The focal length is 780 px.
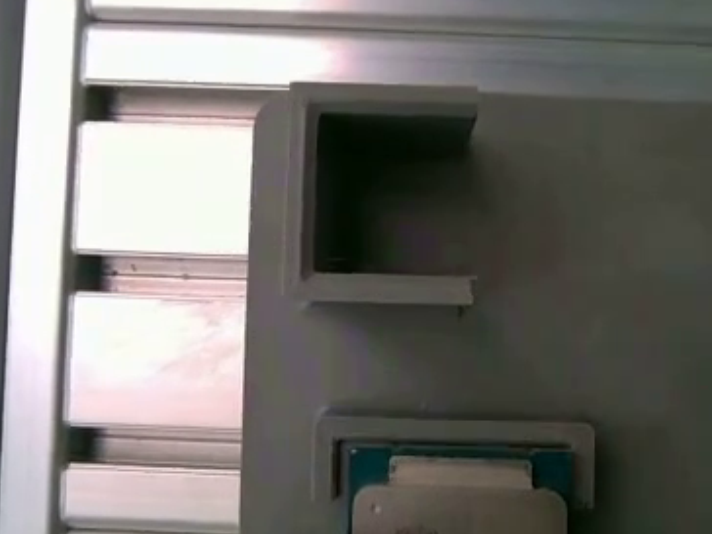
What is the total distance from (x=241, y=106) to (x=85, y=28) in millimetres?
42

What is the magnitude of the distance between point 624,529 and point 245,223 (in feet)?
0.359

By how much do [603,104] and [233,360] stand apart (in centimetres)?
10.3

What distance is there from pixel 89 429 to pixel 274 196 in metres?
0.071

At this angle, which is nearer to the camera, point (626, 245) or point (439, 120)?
point (439, 120)

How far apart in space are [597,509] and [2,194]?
155mm

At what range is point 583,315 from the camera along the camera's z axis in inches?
6.66

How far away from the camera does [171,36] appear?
186 mm

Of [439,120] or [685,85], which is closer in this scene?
[439,120]

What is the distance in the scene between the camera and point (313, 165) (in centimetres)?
13.5

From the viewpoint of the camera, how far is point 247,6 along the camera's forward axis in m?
0.185

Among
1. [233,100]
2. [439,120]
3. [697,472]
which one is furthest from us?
[233,100]

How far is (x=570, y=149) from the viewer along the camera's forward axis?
171 millimetres

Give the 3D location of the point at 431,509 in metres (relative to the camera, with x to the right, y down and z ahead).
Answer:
(0.015, 0.047, 0.151)

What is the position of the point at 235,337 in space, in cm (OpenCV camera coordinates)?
(-2.8, 1.6, 18.2)

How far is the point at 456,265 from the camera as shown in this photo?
172 millimetres

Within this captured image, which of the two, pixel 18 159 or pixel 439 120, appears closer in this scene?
pixel 439 120

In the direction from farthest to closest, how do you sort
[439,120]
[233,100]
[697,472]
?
1. [233,100]
2. [697,472]
3. [439,120]

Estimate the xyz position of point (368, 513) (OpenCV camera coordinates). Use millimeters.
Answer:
(3, 48, 152)

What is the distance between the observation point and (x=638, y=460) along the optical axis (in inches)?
6.58

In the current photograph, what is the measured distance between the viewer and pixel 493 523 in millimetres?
148

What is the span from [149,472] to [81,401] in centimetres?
2.3

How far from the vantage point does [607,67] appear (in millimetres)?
179
